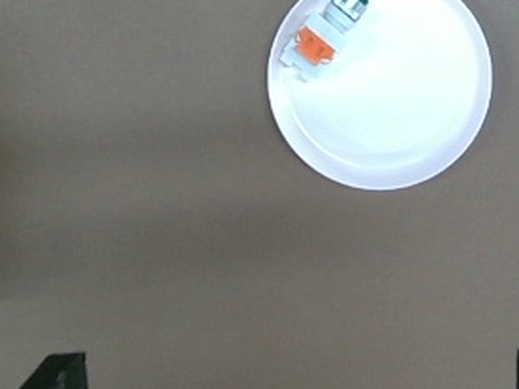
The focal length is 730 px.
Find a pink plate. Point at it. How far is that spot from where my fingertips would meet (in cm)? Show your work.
Where the fingertips would meet: pixel (302, 365), depth ≈ 16.4 cm
Pink plate: pixel (403, 117), depth ≈ 61.5 cm
Ahead = object depth - fingertip depth = 61.5 - 16.4 = 45.1 cm
Right of the fingertips ≈ 5.5 cm
Down from the fingertips ≈ -4.6 cm
Distance = √(ahead² + right² + down²) = √(45.1² + 5.5² + (-4.6)²) = 45.7 cm
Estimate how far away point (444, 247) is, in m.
0.628
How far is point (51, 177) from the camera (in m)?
0.631
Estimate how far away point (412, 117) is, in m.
0.615
